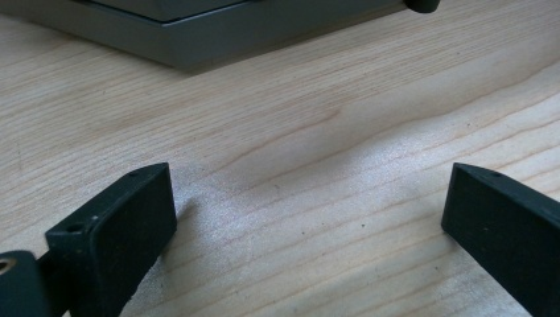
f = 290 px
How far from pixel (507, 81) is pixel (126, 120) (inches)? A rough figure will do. About 6 inches.
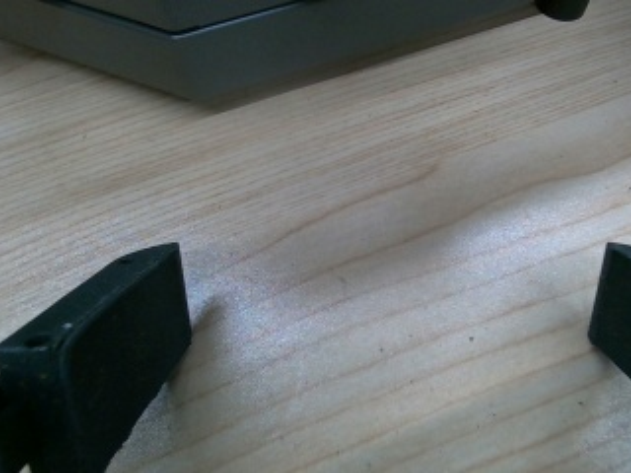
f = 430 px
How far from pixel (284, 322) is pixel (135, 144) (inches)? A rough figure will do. About 3 inches.
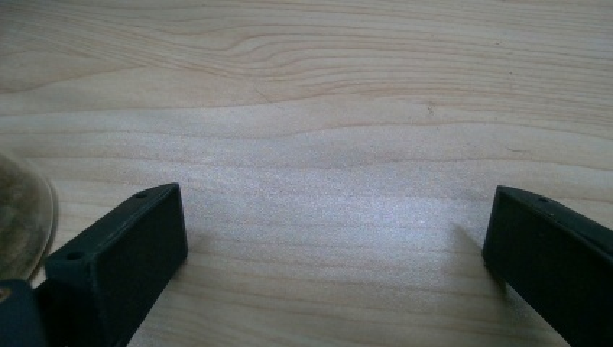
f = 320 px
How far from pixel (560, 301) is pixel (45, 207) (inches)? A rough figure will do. About 6 inches.
